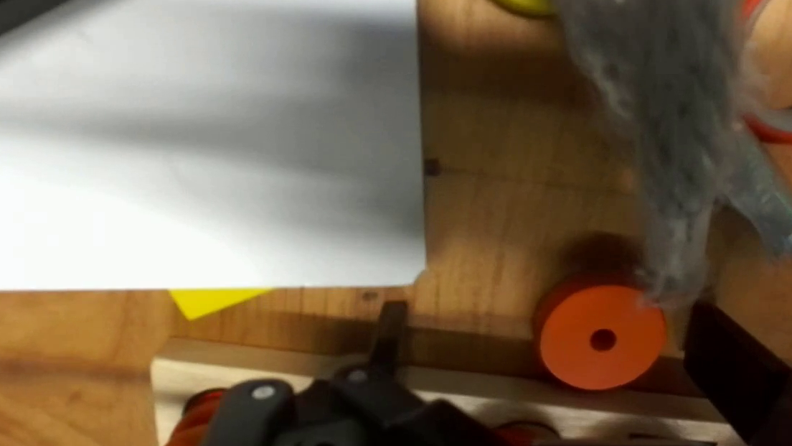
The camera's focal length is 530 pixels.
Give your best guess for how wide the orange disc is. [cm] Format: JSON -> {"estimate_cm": 3.6}
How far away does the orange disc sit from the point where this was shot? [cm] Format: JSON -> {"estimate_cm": 14.7}
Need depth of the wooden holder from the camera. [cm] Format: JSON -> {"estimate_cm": 15.4}
